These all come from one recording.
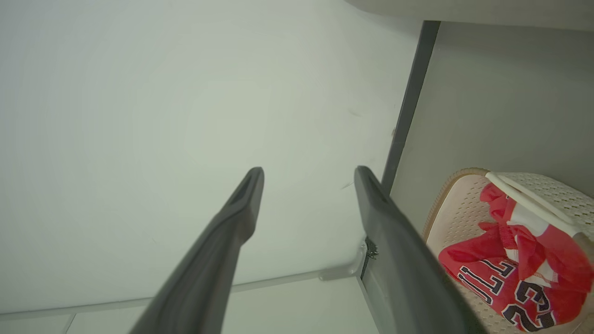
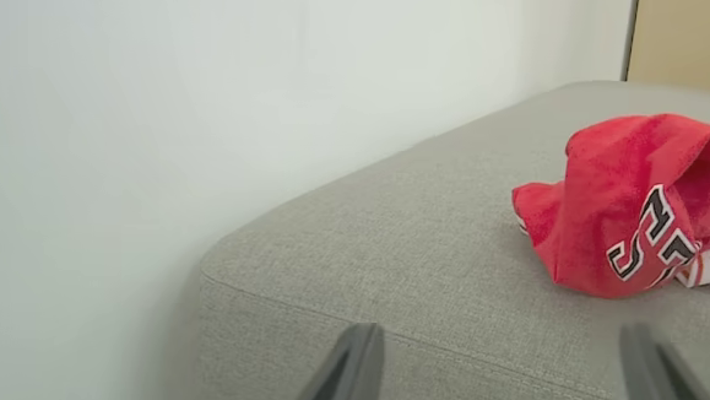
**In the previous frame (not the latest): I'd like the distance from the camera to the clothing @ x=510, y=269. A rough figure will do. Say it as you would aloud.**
Thirty-four centimetres.

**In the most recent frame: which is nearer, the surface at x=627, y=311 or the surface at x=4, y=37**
The surface at x=627, y=311.

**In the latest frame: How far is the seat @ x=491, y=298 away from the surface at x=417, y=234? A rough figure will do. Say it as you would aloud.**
Nine centimetres.

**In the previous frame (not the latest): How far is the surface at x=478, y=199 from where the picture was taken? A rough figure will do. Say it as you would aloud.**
Thirty-nine centimetres.

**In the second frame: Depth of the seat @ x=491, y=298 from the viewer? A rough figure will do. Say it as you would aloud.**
Thirty-six centimetres.

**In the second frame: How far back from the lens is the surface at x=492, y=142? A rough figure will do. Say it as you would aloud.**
Sixty-five centimetres.

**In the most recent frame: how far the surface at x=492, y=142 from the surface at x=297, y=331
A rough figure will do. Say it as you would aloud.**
Thirty-five centimetres.

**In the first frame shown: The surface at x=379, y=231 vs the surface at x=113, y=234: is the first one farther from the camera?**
No.

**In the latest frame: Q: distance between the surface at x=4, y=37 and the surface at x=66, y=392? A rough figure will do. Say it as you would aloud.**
Twenty-five centimetres.

